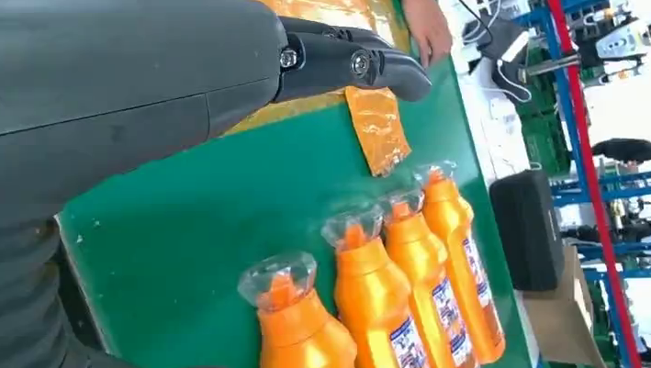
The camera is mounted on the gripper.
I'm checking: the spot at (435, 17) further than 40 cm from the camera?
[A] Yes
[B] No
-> [A] Yes
